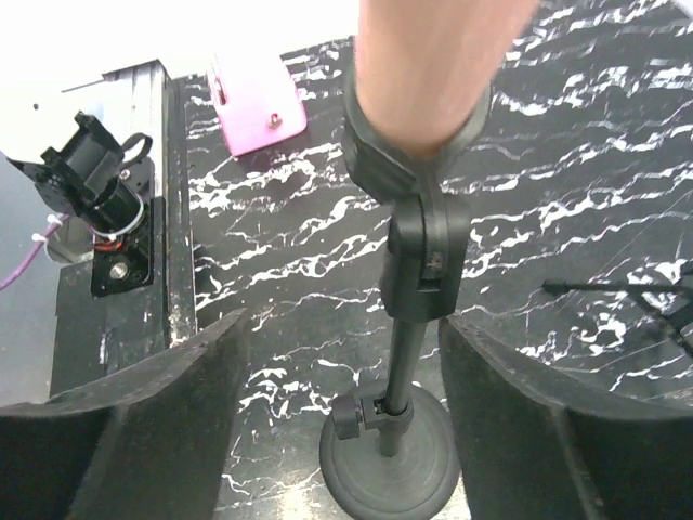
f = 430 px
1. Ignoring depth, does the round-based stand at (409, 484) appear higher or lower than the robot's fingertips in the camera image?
lower
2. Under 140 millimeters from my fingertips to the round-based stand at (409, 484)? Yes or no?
no
